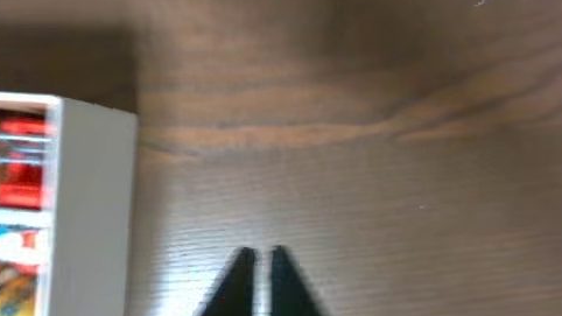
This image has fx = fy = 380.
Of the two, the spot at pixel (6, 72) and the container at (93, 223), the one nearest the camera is the container at (93, 223).
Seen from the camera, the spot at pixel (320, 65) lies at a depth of 0.261m.
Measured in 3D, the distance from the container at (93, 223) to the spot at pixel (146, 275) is 0.076m.
